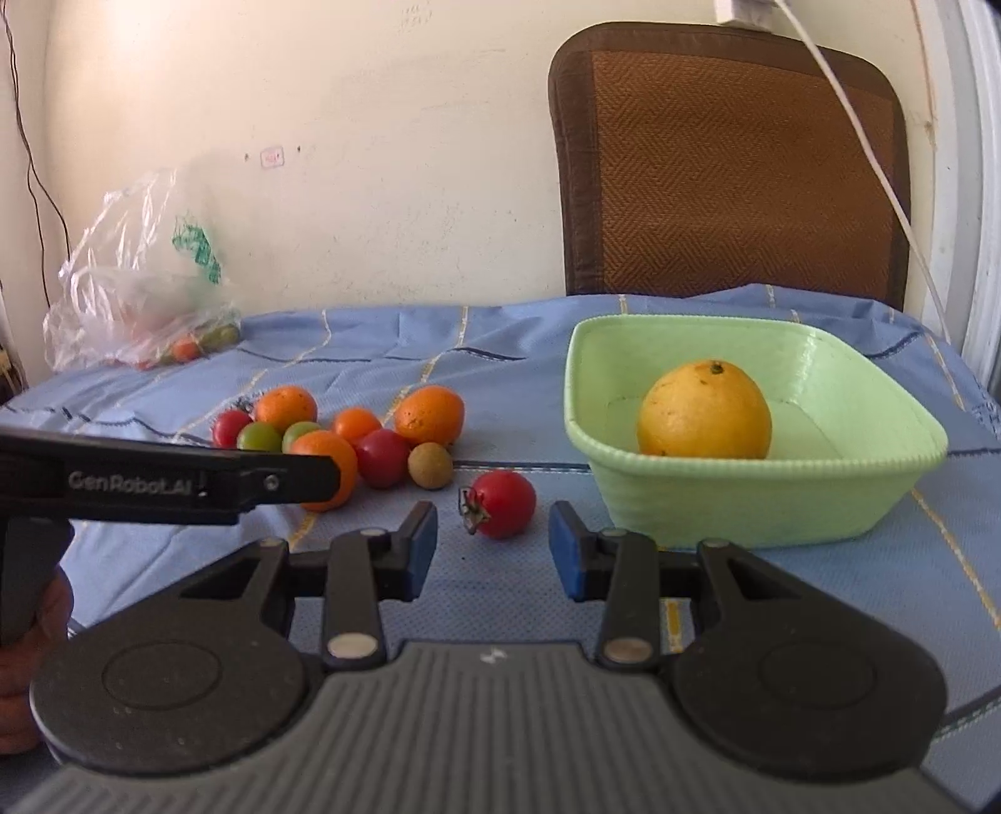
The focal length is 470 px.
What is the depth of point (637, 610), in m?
0.07
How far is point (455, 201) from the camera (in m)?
0.43
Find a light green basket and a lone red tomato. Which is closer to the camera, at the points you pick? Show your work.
Light green basket: pixel (751, 476), depth ~ 12.8 cm
Lone red tomato: pixel (500, 504), depth ~ 17.8 cm
Compare the depths: 12.8 < 17.8
Closer: light green basket
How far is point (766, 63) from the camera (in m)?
0.28
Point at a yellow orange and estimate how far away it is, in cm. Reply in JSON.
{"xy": [704, 410], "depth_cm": 17.2}
